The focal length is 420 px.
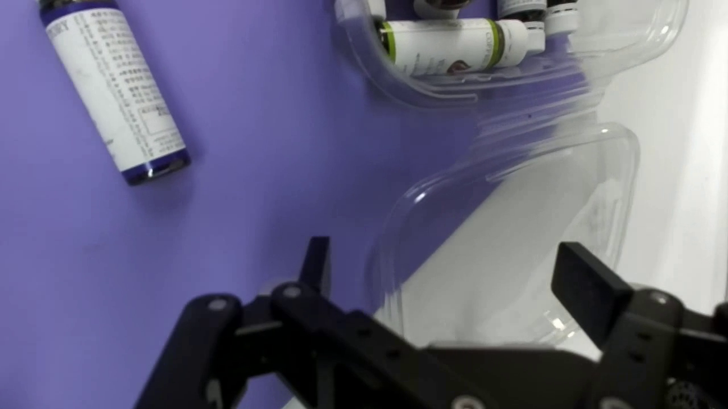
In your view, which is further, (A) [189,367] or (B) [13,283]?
(B) [13,283]

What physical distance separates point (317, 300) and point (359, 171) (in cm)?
10.3

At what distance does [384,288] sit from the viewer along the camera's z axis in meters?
0.218

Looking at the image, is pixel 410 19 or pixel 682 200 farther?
pixel 682 200

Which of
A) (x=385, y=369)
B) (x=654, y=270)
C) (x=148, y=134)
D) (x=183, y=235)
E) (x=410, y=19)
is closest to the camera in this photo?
(x=385, y=369)

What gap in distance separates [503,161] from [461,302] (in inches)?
3.42

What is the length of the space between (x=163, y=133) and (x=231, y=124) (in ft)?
0.112

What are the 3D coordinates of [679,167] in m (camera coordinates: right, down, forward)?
(0.248, -0.031, 0.330)

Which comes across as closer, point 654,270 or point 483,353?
point 483,353

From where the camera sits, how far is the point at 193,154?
171mm

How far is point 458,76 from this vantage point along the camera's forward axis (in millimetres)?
214

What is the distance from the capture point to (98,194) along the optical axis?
159mm

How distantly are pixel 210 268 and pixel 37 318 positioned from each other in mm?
62

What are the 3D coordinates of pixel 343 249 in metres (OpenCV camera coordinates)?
(-0.011, 0.021, 0.205)

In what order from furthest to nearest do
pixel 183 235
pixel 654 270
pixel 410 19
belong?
pixel 654 270, pixel 410 19, pixel 183 235

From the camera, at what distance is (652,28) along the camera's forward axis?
29.6 cm

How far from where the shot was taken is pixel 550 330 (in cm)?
27.9

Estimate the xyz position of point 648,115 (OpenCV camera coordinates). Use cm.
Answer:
(20.7, -6.7, 30.5)

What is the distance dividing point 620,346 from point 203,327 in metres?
0.093

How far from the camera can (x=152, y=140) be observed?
0.474 ft

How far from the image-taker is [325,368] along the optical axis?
0.095m

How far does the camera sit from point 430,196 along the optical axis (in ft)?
0.740

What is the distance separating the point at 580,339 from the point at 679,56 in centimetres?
22.5
